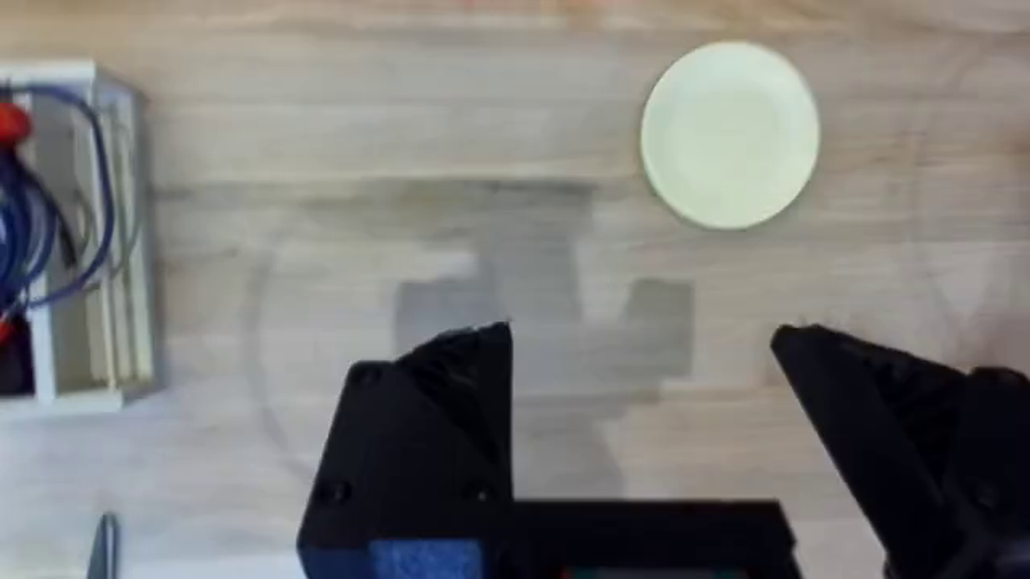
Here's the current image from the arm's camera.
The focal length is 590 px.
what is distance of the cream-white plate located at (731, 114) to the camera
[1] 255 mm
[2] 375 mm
[2]
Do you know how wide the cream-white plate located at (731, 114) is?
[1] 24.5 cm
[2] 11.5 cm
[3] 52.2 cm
[2]
